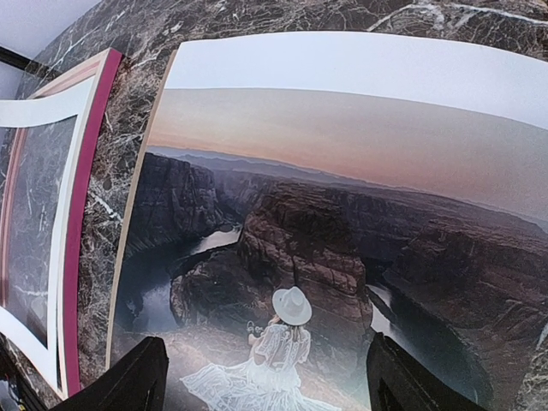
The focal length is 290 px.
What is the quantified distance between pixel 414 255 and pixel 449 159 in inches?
2.16

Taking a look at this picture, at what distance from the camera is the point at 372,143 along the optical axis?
0.509 ft

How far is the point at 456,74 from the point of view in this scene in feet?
0.448

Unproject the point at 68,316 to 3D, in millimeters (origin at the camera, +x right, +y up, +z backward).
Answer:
(-217, -121, -257)

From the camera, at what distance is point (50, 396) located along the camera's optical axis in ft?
0.977

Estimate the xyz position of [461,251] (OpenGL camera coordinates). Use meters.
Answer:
(0.100, -0.023, -0.127)

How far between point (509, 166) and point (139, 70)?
0.325 meters

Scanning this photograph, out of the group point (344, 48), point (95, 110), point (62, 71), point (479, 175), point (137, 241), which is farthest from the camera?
point (62, 71)

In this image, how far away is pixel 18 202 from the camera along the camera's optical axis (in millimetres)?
396

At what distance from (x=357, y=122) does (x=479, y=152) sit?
0.073m

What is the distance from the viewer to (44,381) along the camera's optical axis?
1.011ft

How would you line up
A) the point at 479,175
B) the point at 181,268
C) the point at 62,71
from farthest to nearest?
the point at 62,71 > the point at 181,268 > the point at 479,175

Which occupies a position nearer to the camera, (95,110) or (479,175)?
(479,175)

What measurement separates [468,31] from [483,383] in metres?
0.211

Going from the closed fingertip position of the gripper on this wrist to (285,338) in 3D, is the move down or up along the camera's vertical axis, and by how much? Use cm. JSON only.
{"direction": "down", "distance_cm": 2.6}

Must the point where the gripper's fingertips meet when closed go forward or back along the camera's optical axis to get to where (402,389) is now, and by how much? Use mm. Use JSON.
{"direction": "back", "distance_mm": 28}

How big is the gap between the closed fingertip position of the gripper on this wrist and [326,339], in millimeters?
71

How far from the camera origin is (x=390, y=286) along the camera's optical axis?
0.463ft

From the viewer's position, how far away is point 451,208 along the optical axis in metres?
0.132

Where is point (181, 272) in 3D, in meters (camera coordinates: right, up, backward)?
(-0.061, -0.047, -0.200)

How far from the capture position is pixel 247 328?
17.3 centimetres

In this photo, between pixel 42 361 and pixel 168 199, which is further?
pixel 42 361

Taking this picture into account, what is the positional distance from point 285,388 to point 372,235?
0.347ft

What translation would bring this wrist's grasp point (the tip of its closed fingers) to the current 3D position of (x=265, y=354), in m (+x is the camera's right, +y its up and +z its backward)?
(-0.001, -0.040, -0.072)

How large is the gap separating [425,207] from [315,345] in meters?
0.097

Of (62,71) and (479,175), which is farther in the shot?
(62,71)

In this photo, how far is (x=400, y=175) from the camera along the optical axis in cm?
14.7
